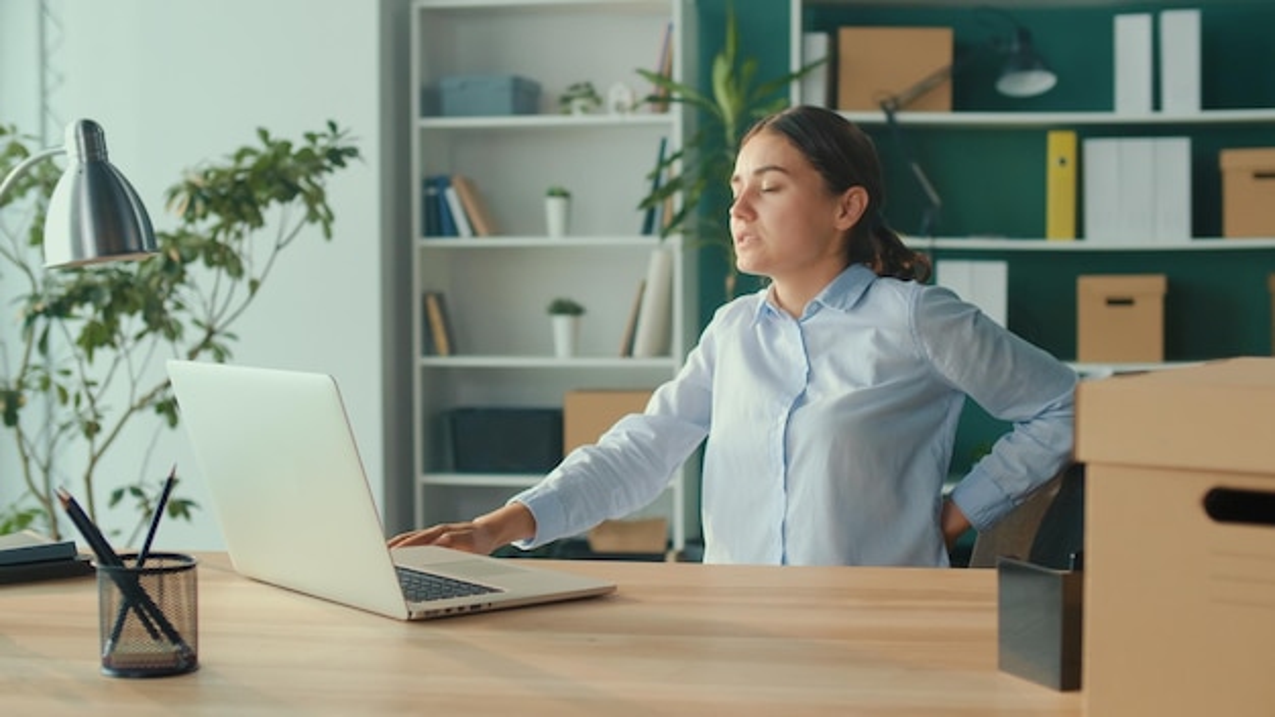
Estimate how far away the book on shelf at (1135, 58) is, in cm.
503.5
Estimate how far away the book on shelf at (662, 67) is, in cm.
523.0
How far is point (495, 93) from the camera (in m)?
5.31
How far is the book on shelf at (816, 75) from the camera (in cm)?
511.7
